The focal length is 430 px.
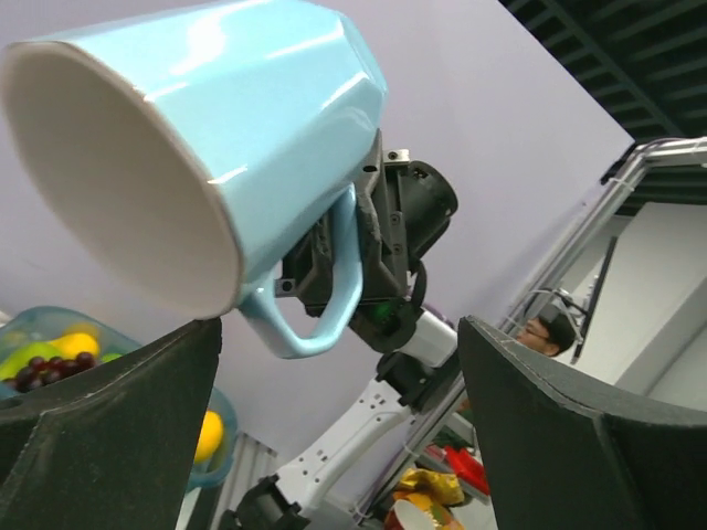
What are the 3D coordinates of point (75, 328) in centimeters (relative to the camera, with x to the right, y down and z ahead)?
(-45.7, 9.5, 69.6)

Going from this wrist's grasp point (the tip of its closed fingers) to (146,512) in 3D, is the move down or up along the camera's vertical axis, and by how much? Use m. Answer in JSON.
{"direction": "down", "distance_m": 0.036}

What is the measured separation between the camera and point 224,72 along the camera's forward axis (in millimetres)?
110

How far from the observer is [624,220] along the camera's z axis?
10.868 feet

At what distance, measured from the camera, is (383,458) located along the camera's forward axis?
34.82 inches

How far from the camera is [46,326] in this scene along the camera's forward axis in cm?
66.1

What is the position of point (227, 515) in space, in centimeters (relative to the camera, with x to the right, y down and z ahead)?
(-19.3, 36.4, 63.8)

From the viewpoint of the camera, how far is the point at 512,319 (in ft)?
2.751

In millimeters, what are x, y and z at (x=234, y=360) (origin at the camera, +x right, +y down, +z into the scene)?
(-235, 174, 833)

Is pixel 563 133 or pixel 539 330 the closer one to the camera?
pixel 563 133

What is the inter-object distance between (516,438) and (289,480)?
528 mm

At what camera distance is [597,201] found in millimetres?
823

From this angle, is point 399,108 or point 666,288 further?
point 666,288

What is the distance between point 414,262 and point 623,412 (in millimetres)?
305

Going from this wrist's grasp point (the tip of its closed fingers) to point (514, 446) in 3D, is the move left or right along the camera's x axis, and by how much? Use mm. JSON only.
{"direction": "right", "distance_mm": 42}

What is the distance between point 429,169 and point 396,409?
346 millimetres

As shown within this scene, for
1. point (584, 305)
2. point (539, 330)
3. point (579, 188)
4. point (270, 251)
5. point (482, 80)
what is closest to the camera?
point (270, 251)

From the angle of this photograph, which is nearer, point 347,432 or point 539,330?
point 347,432

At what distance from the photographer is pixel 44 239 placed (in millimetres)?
757

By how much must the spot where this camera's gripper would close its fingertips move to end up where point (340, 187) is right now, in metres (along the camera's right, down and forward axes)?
(0.001, -0.050, 0.012)

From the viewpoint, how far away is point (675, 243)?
2823mm

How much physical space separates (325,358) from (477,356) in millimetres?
743

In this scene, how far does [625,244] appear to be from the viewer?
316.0 cm

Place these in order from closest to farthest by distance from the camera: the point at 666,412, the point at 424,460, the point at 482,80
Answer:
the point at 666,412
the point at 482,80
the point at 424,460

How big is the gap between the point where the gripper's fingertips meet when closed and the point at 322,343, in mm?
27

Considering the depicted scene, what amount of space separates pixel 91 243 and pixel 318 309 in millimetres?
120

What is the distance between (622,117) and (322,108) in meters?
2.952
